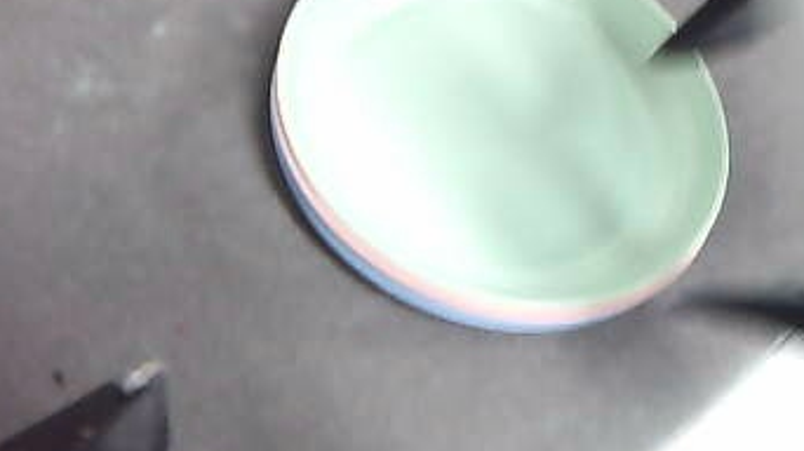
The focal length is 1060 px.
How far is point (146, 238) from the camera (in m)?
0.416
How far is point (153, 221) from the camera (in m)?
0.420
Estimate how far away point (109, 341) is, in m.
0.391
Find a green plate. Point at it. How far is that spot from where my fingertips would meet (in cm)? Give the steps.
Where the fingertips would meet: at (567, 390), depth ≈ 12.3 cm
Green plate: at (485, 135), depth ≈ 48.4 cm
Forward = object depth − fingertip depth = 48.4 − 12.3 = 36.1 cm
Right of the fingertips ≈ -3.4 cm
Down from the fingertips ≈ -2.9 cm
Total distance = √(forward² + right² + down²) = √(36.1² + (-3.4)² + (-2.9)²) = 36.4 cm
